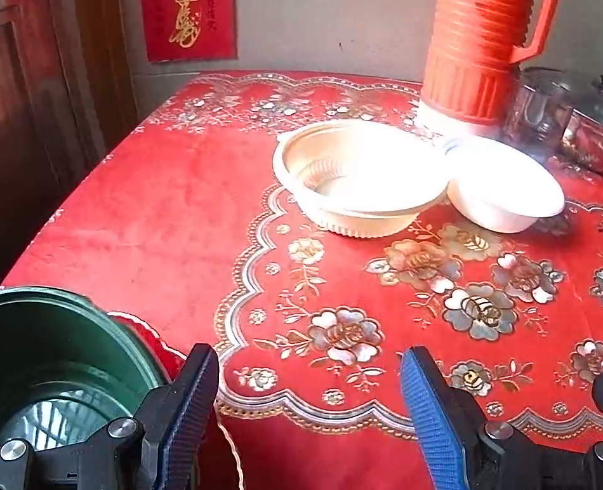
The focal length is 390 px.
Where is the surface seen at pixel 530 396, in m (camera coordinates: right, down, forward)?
(0.147, 0.096, 0.206)

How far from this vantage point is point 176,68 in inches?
25.91

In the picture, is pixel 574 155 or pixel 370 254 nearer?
pixel 370 254

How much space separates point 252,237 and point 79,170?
52.3cm

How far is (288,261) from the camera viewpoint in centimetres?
29.3

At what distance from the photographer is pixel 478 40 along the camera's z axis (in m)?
0.368

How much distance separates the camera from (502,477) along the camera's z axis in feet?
0.190

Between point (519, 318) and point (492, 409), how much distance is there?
8.1 centimetres

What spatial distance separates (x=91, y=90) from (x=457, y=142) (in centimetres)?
61.3

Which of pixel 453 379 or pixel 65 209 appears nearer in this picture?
pixel 453 379

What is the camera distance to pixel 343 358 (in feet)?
0.760

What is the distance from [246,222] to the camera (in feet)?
1.070

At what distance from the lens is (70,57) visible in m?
0.535

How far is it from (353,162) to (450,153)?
95 mm

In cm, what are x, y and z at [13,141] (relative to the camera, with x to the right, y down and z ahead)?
(-44.2, -16.3, 46.6)

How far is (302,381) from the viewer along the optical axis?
0.722 ft

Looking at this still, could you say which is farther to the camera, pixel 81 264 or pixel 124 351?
pixel 81 264

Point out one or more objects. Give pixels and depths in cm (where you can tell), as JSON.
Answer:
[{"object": "plain white smooth bowl", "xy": [504, 195]}, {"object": "shallow round beige plastic bowl", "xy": [358, 179], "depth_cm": 37.4}, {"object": "clear-rimmed red plate", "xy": [212, 480]}, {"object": "red velvety cloth", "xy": [161, 226], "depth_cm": 32.3}]
